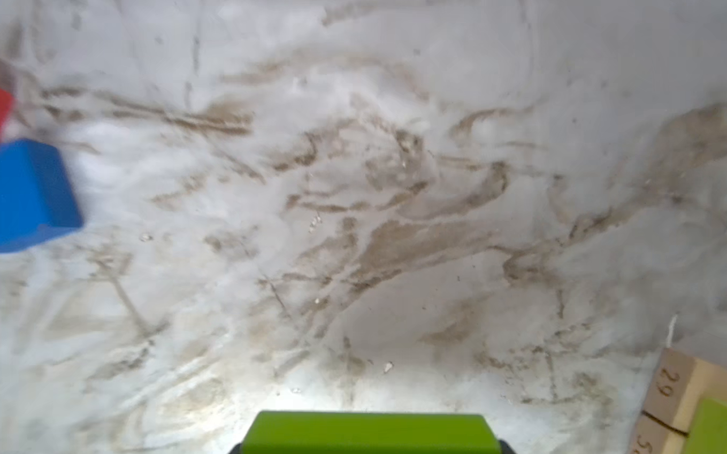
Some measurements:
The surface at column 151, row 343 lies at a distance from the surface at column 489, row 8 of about 18 cm.
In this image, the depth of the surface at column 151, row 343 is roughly 14 cm.
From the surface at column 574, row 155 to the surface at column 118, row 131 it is 17 cm.
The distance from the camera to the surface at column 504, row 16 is 14 cm.
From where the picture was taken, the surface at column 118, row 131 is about 14 cm away.
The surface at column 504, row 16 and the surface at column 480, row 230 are 8 cm apart.
